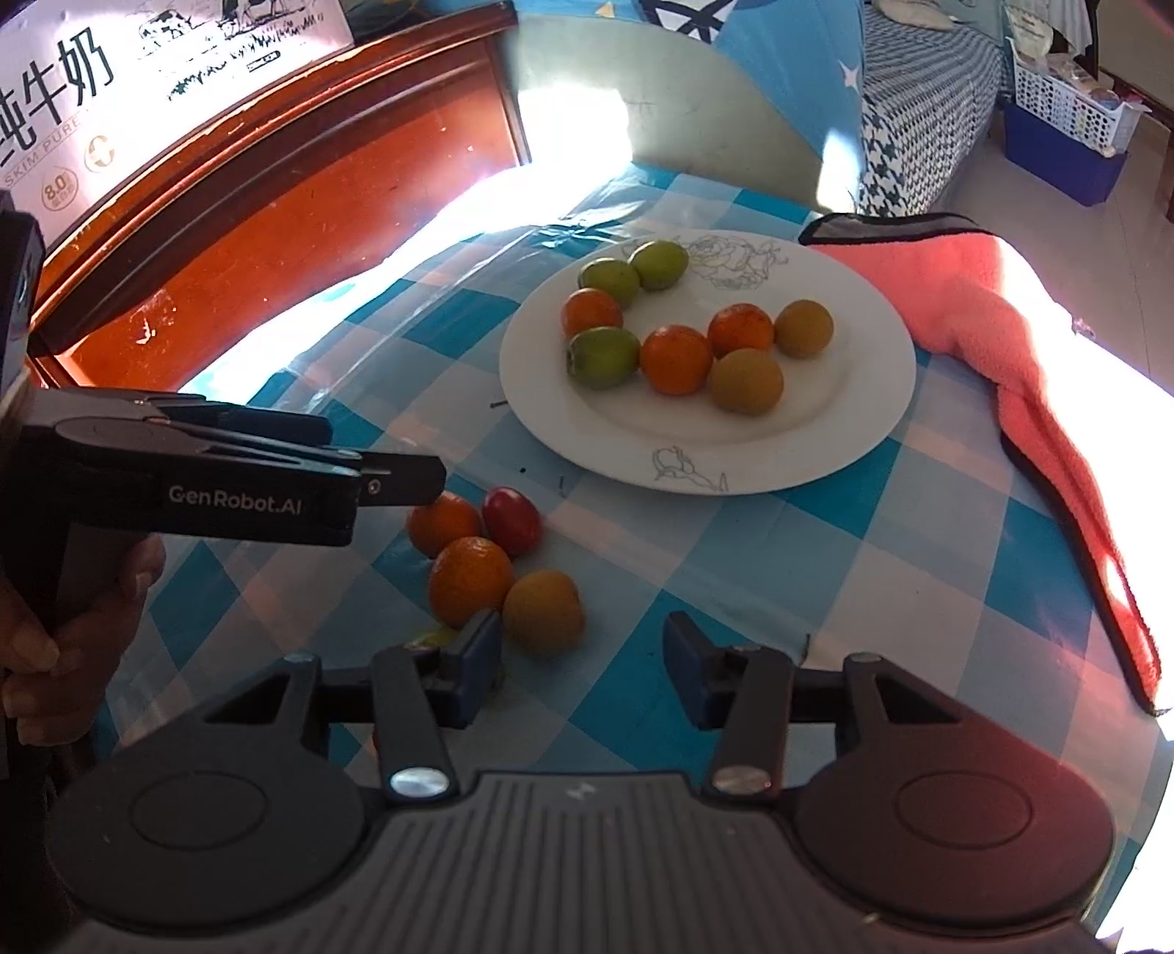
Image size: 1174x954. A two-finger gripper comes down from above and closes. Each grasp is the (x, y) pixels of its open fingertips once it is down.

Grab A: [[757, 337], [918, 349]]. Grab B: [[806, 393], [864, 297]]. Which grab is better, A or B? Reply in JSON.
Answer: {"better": "A", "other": "slips"}

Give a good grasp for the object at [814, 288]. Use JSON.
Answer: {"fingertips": [[753, 337], [919, 343]]}

